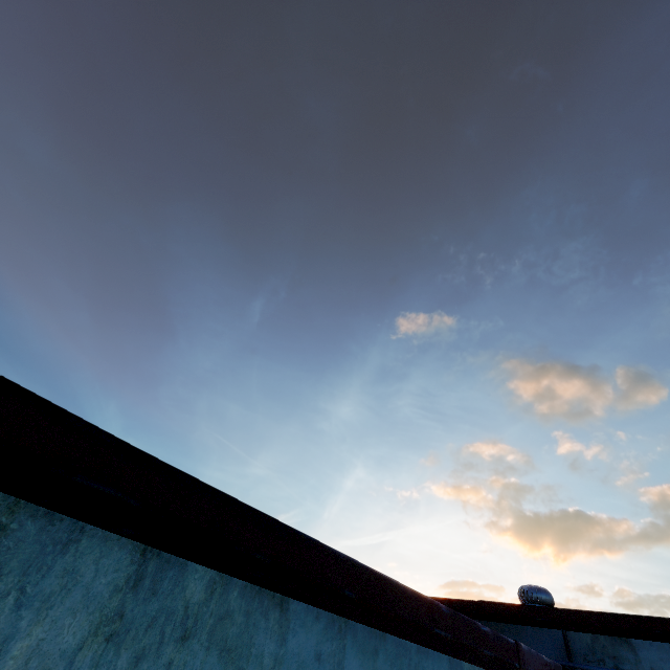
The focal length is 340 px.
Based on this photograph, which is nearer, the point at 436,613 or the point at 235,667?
the point at 235,667

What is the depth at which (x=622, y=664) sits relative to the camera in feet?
15.1

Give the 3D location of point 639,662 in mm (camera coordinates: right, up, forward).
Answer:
(4110, -4421, 4527)

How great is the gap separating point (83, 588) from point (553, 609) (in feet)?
22.8

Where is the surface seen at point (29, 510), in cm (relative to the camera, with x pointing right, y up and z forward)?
(-98, -57, 108)

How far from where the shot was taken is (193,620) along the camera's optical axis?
4.32ft

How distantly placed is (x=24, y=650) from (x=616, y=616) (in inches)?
278

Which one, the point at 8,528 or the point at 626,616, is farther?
the point at 626,616

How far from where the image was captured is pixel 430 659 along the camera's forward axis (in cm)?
230

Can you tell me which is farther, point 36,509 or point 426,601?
point 426,601

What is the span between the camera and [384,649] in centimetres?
201

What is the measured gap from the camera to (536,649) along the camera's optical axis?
5.21m

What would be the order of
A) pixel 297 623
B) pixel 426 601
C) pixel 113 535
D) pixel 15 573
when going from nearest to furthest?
pixel 15 573 → pixel 113 535 → pixel 297 623 → pixel 426 601

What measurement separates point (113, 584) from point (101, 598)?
5cm

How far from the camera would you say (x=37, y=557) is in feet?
3.47

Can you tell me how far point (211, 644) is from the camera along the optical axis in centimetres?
134

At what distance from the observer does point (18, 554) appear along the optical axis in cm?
103

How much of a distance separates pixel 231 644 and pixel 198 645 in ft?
0.52

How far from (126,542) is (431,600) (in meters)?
2.18

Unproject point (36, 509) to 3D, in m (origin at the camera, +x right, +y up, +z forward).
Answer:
(-0.97, -0.57, 1.09)

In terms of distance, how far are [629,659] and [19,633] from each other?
7.10m

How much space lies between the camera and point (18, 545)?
1035 millimetres

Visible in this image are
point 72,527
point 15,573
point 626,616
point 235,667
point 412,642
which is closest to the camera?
point 15,573
